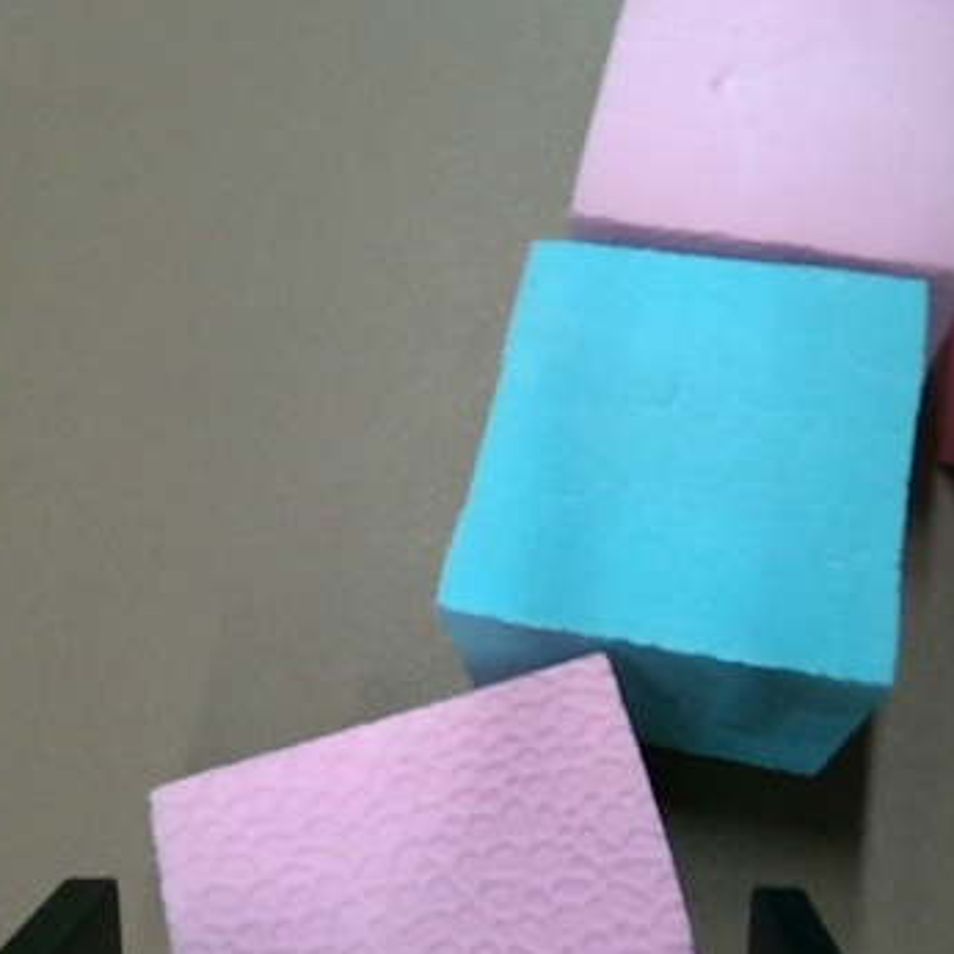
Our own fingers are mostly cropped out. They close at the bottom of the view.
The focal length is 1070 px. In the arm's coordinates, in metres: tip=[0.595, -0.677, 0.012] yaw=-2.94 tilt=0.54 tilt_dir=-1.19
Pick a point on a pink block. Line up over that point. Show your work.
Pink block: at (431, 938)
Where the gripper would land: (437, 942)
Offset right in the image ≈ 0.007 m
Offset up in the image ≈ -0.004 m
Image right, in the arm's axes = (cos(yaw), sin(yaw)) = (cos(-2.94), sin(-2.94)) = (-0.980, -0.200)
Image up, in the arm's axes = (-sin(yaw), cos(yaw)) = (0.200, -0.980)
Move = offset right * image right + offset up * image up = 0.007 * (-0.980, -0.200) + (-0.004) * (0.200, -0.980) = (-0.008, 0.003) m
New position = tip + move = (0.595, -0.677) + (-0.008, 0.003) = (0.587, -0.674) m
Length of the move = sqrt((-0.008)^2 + 0.003^2) = 0.009 m
Already lined up (within 0.02 m)? 0.009 < 0.02, so yes
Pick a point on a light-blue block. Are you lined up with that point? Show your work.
Light-blue block: at (690, 497)
Where the gripper would land: (437, 942)
Offset right in the image ≈ 0.041 m
Offset up in the image ≈ 0.051 m
Image right, in the arm's axes = (cos(yaw), sin(yaw)) = (cos(-2.94), sin(-2.94)) = (-0.980, -0.200)
Image up, in the arm's axes = (-sin(yaw), cos(yaw)) = (0.200, -0.980)
Move = offset right * image right + offset up * image up = 0.041 * (-0.980, -0.200) + 0.051 * (0.200, -0.980) = (-0.030, -0.058) m
New position = tip + move = (0.595, -0.677) + (-0.030, -0.058) = (0.565, -0.735) m
Length of the move = sqrt((-0.030)^2 + (-0.058)^2) = 0.065 m
Lined up (within 0.02 m)? 0.065 >= 0.02, so no
